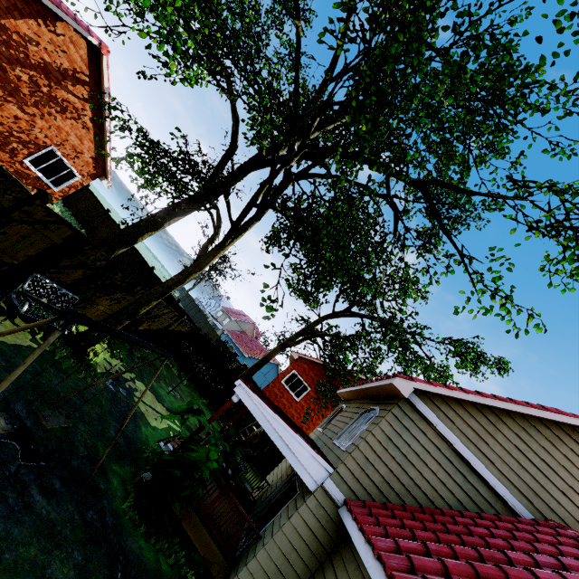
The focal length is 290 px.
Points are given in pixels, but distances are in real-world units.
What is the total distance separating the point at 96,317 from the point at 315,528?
31.2 feet

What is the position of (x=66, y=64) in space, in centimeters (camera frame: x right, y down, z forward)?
(-880, -887, 1142)

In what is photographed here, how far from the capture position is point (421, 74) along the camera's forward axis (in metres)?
4.22

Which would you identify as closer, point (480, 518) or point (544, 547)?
point (544, 547)

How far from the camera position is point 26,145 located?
489 inches

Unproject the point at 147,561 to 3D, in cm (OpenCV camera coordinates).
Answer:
(-261, 499, 531)

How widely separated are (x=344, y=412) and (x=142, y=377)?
8397 millimetres

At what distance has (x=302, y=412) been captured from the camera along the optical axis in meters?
22.3

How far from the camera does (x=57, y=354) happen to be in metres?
7.41

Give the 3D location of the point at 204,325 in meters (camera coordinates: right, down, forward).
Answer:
(-14.05, 5.94, 48.09)

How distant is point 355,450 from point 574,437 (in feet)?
18.5

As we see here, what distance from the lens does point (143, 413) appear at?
940 centimetres

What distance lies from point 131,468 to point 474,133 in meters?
18.5

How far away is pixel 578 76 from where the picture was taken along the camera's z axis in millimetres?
10625

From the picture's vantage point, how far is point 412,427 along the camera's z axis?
7.38 metres

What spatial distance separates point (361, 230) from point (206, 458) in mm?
14097

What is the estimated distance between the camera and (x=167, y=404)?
11914 mm

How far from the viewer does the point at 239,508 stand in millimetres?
7195

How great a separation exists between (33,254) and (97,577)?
22.1 feet

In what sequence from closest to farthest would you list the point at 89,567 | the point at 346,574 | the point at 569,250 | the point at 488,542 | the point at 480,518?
the point at 89,567 → the point at 488,542 → the point at 346,574 → the point at 480,518 → the point at 569,250

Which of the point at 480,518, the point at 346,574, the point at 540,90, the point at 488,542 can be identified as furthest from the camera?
the point at 540,90

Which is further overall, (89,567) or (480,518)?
(480,518)
